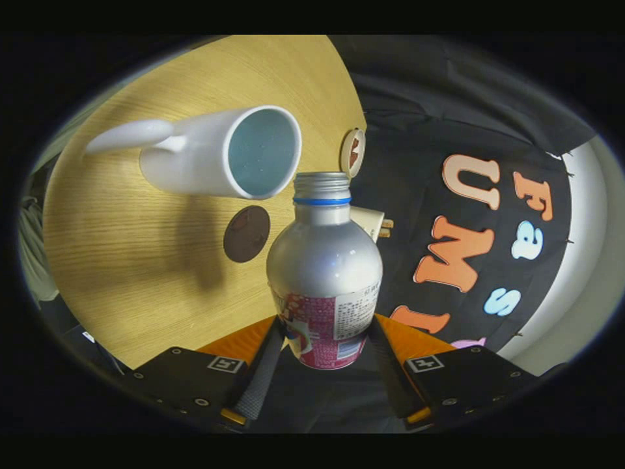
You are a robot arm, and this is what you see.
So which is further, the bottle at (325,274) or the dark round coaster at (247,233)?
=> The dark round coaster
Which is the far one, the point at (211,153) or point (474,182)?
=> Point (474,182)
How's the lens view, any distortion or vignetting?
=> Strong fisheye distortion, black edges
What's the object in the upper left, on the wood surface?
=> It's a white mug with a handle.
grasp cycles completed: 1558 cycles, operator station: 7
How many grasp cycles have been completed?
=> 1558 cycles
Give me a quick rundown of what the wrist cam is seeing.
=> The gripper's two jaws are around a silver metal bottle with a pink and white label, in front of a light wood tabletop. A white mug and a dark round coaster are on the table. Black cloth with colorful cutout letters covers the area to the right.
